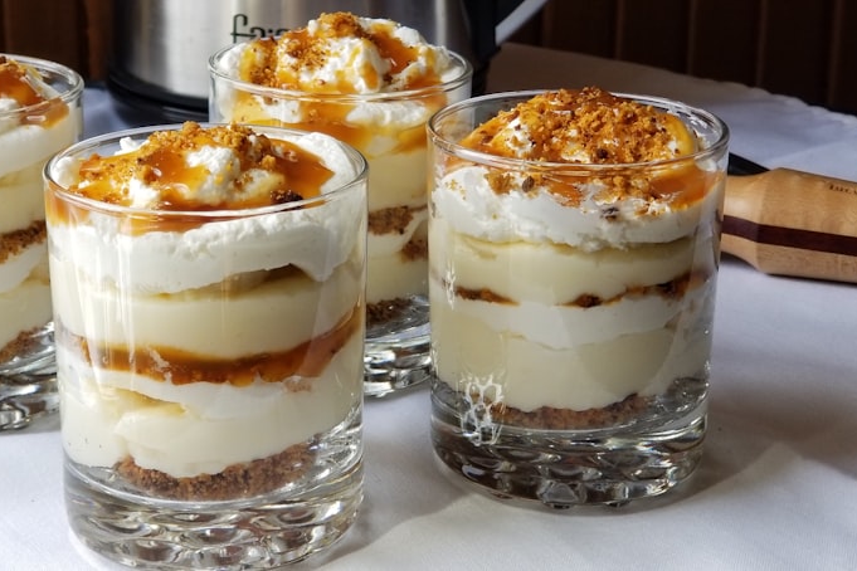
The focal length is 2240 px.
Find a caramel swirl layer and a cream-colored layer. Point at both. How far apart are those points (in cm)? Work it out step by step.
Caramel swirl layer: pixel (220, 367), depth ≈ 51.2 cm
Cream-colored layer: pixel (204, 312), depth ≈ 50.6 cm
Gap in the image plane ≈ 1.3 cm
Depth gap = 51.2 - 50.6 = 0.6 cm
Distance = sqrt(gap in the image plane^2 + depth gap^2) = sqrt(1.3^2 + 0.6^2) = 1.4 cm
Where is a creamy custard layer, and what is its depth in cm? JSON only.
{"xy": [198, 416], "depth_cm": 51.5}
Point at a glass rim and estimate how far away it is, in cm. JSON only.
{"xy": [198, 213], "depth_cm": 49.9}
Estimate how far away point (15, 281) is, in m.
0.589
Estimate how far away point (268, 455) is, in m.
0.523
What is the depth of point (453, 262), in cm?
55.9
